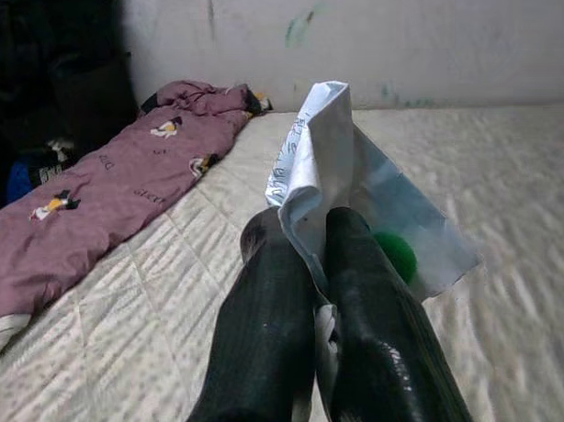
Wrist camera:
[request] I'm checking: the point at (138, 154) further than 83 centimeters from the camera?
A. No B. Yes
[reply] B
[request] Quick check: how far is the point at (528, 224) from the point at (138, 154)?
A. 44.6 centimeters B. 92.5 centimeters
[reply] B
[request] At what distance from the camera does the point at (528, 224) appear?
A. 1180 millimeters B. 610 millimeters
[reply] B
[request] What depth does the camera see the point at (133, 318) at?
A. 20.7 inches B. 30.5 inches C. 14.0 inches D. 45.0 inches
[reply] A
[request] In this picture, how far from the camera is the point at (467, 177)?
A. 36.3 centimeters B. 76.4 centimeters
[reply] B
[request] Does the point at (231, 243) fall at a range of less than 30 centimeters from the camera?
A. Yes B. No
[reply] B
